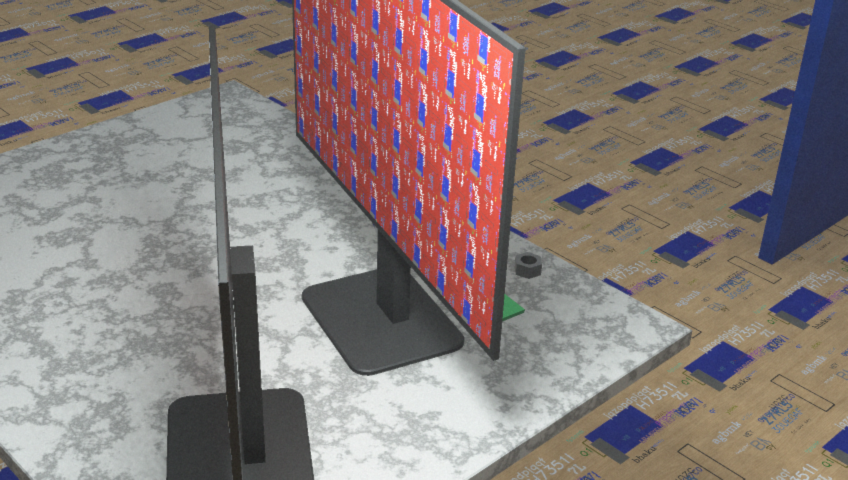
which is deeper the nut at pixel (528, 265) or the monitor at pixel (412, 169)
The nut.
What's the camera's distance to the spot at pixel (111, 2) (meters)?
4.62 m.
The spot at pixel (118, 105) — depth (meters)?
3.82 m.
Tell me if the spot at pixel (424, 329) is beyond 2 m from the camera.
No.
Ranking the spot at pixel (462, 245) and the spot at pixel (726, 326) by distance from the camera, which comes out farther?
The spot at pixel (726, 326).
What's the camera depth reading for the spot at pixel (663, 437) (meters)?
2.51 m.
